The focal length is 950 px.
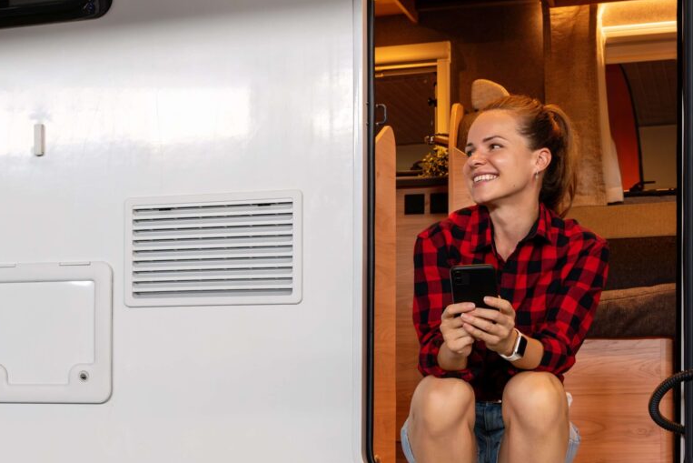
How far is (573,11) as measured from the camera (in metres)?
5.09

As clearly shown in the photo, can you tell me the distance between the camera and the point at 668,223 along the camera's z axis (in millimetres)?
4259

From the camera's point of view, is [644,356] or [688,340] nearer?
[688,340]

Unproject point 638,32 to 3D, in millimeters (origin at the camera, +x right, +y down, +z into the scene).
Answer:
(1579, -1074, 5051)

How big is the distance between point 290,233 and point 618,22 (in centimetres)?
340

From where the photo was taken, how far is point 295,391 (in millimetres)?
2244

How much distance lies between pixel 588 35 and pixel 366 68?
10.4 ft

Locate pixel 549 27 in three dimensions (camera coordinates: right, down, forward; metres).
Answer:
(1.12, -1.12, 5.16)

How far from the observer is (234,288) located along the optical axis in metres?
2.29

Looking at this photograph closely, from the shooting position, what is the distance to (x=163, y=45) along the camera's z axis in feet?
7.83

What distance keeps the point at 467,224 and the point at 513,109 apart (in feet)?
1.00

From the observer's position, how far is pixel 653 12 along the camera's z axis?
5.04 m

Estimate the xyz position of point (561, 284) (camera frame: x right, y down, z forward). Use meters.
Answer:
(0.50, 0.12, 2.18)

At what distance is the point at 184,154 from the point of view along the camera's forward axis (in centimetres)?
236

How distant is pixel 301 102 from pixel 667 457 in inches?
58.9

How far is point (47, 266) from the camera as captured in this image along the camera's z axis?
7.93 feet

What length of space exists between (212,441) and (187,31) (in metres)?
1.01

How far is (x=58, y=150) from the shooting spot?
245cm

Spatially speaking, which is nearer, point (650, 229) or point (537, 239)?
point (537, 239)

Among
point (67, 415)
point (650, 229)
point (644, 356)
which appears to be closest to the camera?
point (67, 415)

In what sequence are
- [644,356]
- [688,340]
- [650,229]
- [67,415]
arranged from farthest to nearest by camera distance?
1. [650,229]
2. [644,356]
3. [67,415]
4. [688,340]

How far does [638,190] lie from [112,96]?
329cm

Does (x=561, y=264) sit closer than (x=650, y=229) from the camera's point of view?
Yes
